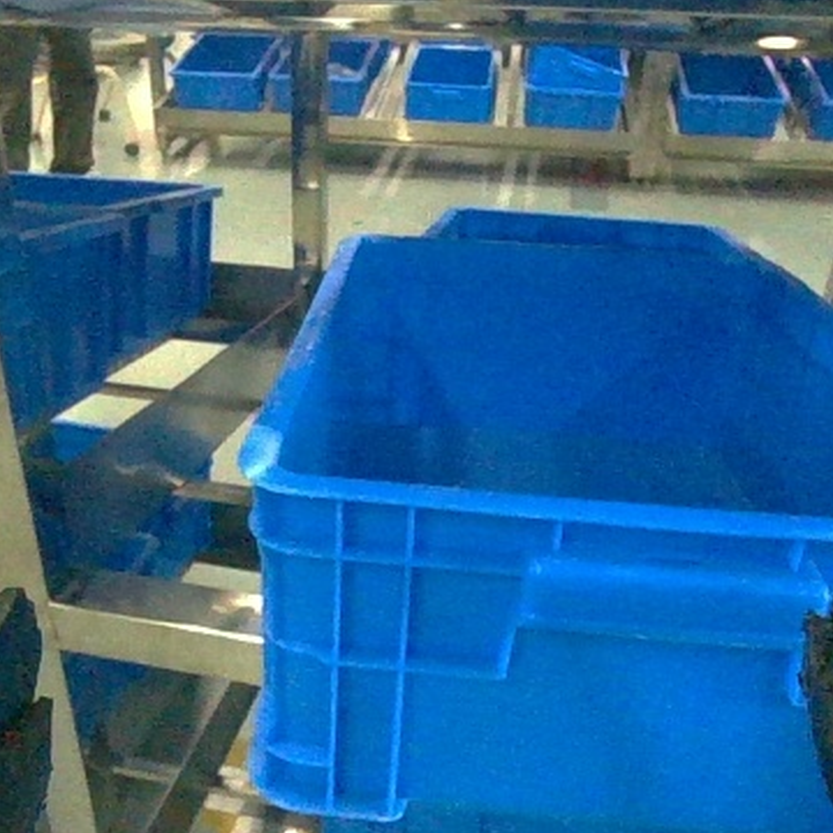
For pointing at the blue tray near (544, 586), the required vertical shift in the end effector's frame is down.
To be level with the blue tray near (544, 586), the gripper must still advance 18.5cm.
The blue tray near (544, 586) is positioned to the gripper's right.
